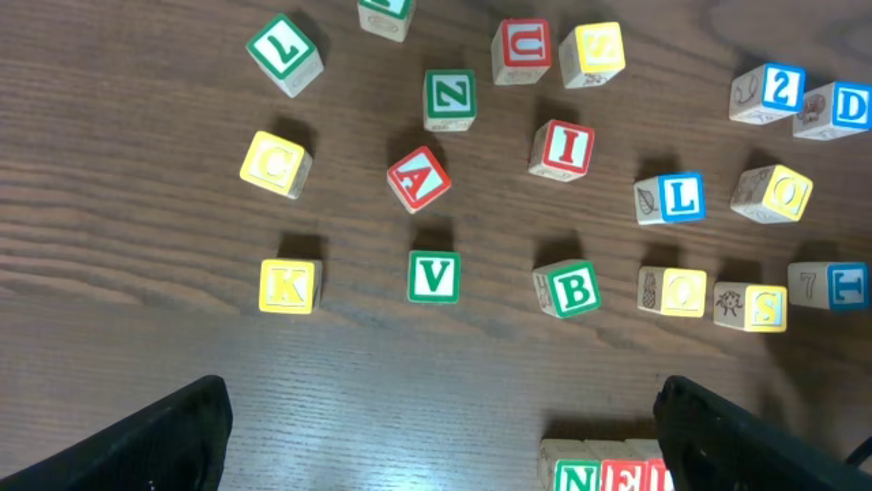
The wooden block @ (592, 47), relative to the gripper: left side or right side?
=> right
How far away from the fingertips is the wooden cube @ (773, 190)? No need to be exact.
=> approximately 0.30 m
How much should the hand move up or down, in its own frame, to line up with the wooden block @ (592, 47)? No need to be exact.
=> up by 0.06 m
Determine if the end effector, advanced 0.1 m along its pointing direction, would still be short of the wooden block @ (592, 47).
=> yes
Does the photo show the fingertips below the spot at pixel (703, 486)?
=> no
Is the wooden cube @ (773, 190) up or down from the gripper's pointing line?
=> down
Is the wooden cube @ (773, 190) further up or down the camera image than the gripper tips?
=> up
